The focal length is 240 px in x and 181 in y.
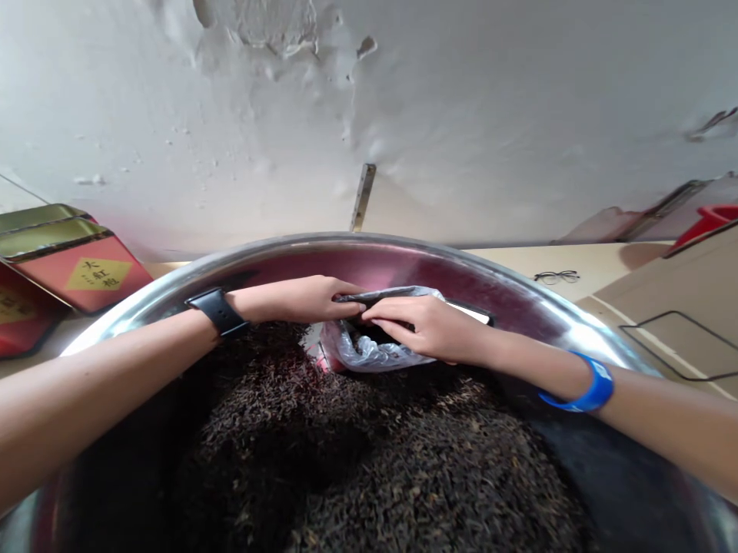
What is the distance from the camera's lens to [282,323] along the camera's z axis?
0.434 metres

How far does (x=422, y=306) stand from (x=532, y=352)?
102 mm

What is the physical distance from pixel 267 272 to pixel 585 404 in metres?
0.404

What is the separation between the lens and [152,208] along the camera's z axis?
0.469 m

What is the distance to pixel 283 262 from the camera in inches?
15.35

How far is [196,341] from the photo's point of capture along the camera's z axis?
0.563ft

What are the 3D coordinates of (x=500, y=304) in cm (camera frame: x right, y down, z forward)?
(21.4, 6.2, 42.3)

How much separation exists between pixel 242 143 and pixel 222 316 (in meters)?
0.452

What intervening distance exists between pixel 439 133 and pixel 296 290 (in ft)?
1.791

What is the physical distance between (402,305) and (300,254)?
0.232m

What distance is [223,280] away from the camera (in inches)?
13.43

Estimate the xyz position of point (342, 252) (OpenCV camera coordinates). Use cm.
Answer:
(-4.9, -5.7, 42.6)

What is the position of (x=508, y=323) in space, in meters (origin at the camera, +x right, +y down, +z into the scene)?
(0.222, 0.100, 0.416)

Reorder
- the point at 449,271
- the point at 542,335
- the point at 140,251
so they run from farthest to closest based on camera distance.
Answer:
the point at 140,251
the point at 449,271
the point at 542,335

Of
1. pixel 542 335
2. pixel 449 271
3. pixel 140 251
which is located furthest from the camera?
pixel 140 251

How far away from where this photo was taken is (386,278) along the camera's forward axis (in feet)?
1.629

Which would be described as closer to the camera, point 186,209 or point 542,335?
point 542,335

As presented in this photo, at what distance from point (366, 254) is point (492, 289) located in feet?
0.735

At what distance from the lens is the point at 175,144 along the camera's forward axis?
0.392m

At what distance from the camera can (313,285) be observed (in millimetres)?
250

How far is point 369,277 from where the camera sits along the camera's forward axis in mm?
487

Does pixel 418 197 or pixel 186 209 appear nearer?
pixel 186 209
